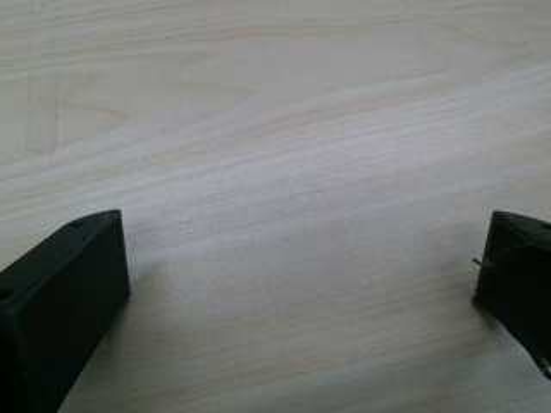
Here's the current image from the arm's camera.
Has pixel (145, 374) got more than 70 mm of space between it and the camera? -> yep
What is the depth value of pixel (40, 205)? -> 111 mm
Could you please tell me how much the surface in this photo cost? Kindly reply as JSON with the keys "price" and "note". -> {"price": null, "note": "The price can't be determined from the photo."}
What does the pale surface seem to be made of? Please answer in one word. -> Wood
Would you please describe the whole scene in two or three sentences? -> The photo looks down at a pale surface with a wood-grain pattern, and nothing is resting on the open area. Two dark gripper fingers reach in from the lower left and the right edge, spread well apart. A faint mark shows on the surface near the upper left.
is the camera less than 90 mm away from the table located at (291, 129) -> nope
